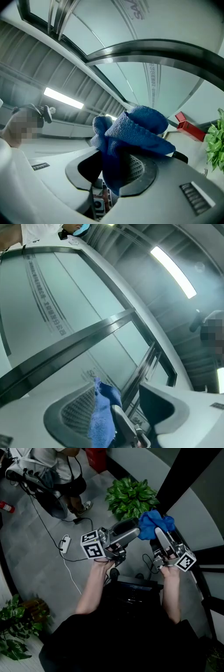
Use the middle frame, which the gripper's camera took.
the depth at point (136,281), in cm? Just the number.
204.7
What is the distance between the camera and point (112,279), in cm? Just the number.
187.1
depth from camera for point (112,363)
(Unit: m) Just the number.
1.047
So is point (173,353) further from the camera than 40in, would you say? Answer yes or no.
Yes
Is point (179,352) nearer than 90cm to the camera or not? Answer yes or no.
No
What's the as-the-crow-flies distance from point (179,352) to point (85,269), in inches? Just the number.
125.8
